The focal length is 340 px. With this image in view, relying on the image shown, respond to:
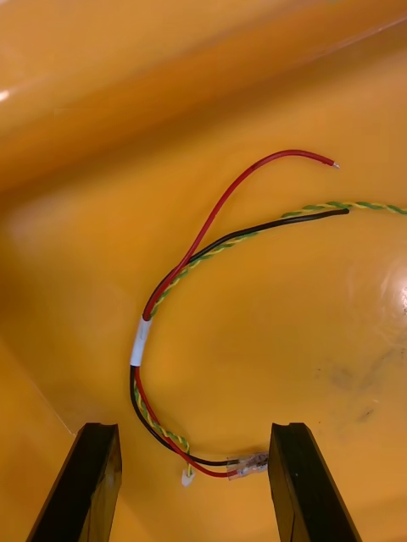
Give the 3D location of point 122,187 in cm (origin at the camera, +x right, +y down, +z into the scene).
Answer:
(-2.6, -2.9, 11.8)

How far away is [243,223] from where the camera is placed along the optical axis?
124mm

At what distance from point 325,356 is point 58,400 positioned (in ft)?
0.408

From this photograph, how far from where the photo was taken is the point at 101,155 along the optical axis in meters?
0.115

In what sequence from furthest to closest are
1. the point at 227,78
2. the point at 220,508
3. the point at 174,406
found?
1. the point at 220,508
2. the point at 174,406
3. the point at 227,78

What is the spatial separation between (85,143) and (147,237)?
0.127ft

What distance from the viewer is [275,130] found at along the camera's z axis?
4.42 inches

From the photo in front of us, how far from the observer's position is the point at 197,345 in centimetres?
14.5

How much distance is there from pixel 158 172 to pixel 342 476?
18.4 centimetres

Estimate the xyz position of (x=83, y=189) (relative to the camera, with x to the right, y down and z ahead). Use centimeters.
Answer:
(-4.0, -2.9, 11.8)

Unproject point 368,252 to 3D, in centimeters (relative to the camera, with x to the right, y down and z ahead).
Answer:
(6.7, -0.7, 13.0)

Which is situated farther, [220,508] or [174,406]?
[220,508]

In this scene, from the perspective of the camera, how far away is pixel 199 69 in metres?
0.106

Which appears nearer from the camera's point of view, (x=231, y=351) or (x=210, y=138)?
(x=210, y=138)

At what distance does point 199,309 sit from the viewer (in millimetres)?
138

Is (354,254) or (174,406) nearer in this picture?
(354,254)

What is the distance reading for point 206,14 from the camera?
10.1cm

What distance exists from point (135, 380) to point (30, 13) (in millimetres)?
138

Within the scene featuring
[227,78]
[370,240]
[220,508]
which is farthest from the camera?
[220,508]

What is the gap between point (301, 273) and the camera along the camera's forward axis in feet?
0.435

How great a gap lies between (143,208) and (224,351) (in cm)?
7.0

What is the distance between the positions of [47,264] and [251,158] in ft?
0.281

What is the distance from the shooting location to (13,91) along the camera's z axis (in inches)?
4.21
